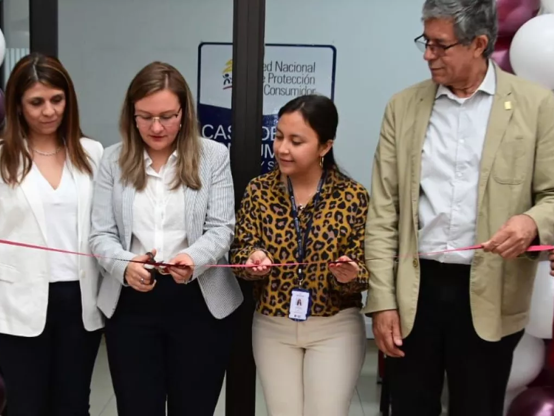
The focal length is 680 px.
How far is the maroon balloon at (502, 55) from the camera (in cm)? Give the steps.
Opposite edges: (509, 36), (509, 73)
True size ≈ 12.4 cm
Size in pixels = 73 - 36 = 37 px
Distance from the camera = focal length * true size / size in pixels = 680 * 12.4 / 37 = 227.9 cm
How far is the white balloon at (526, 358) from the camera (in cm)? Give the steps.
Opposite edges: (527, 333), (516, 389)
True size ≈ 19.5 cm
Size in pixels = sqrt((527 - 516)^2 + (389 - 333)^2) = 57 px
Distance from the camera = focal length * true size / size in pixels = 680 * 19.5 / 57 = 232.6 cm
